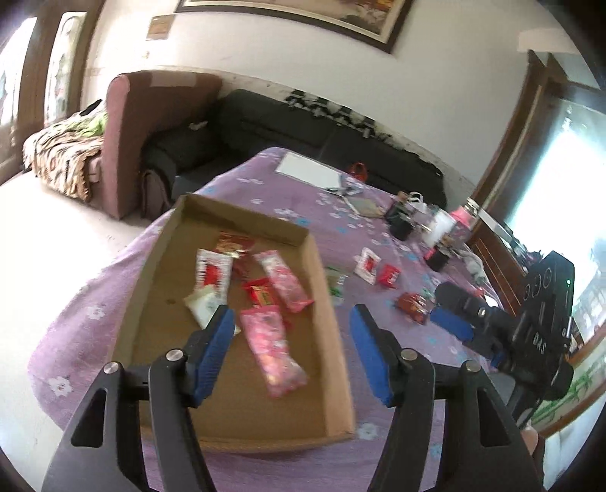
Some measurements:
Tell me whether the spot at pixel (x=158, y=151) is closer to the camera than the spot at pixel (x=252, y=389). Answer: no
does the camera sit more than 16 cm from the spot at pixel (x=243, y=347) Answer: yes
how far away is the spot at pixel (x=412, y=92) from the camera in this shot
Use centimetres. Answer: 129.3
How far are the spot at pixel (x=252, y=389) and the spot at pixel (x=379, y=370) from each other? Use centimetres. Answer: 15.4
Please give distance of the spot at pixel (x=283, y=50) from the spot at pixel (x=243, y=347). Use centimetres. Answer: 190.4
